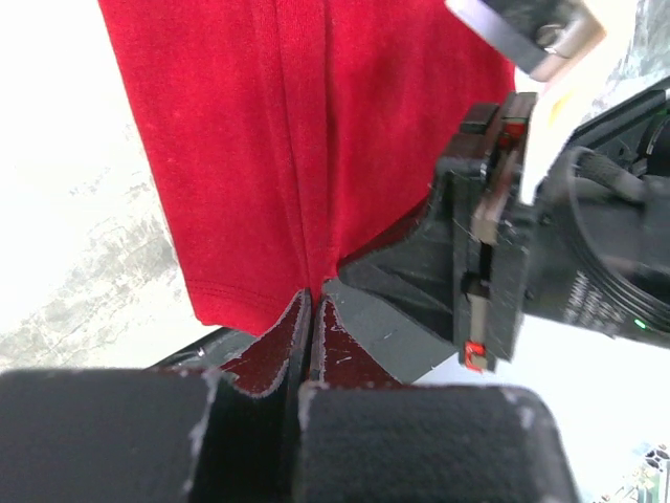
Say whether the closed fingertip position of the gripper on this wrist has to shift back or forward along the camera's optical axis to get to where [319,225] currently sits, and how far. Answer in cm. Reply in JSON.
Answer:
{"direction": "forward", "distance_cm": 7.2}

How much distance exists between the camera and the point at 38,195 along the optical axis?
18.4cm

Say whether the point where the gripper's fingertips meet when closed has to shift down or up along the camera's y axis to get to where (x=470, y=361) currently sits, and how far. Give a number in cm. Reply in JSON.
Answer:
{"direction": "down", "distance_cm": 2.9}

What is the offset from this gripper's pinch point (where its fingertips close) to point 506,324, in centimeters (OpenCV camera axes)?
(7.1, 0.9, 0.3)

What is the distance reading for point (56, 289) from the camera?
0.199m

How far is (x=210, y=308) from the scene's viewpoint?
22.8 cm

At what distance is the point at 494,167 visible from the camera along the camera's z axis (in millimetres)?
137

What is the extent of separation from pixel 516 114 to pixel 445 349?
216 millimetres

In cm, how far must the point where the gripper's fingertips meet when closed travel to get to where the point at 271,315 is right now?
8.4

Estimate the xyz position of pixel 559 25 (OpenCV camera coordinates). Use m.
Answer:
(0.057, -0.058, 0.103)

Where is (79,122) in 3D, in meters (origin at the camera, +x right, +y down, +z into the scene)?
(-0.114, -0.059, 0.182)

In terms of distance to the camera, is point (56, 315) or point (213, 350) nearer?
point (56, 315)

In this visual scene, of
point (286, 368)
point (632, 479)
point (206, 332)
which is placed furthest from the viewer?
point (632, 479)

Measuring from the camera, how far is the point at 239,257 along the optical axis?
217mm

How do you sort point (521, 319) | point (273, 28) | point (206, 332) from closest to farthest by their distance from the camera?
1. point (521, 319)
2. point (273, 28)
3. point (206, 332)

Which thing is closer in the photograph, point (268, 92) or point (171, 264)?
point (268, 92)

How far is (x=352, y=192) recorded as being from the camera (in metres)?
0.235

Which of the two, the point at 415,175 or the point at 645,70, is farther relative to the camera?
the point at 645,70

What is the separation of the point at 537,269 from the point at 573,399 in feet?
1.226

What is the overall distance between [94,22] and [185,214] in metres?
0.090

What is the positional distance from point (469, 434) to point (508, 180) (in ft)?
0.383

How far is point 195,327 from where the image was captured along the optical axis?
0.234 metres

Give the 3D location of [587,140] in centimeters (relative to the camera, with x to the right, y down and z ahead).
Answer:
(20.1, -8.9, 32.0)

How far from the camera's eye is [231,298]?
226 millimetres

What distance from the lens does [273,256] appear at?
0.708 feet

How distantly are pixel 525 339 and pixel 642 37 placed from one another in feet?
0.840

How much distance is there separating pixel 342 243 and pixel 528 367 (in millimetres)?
251
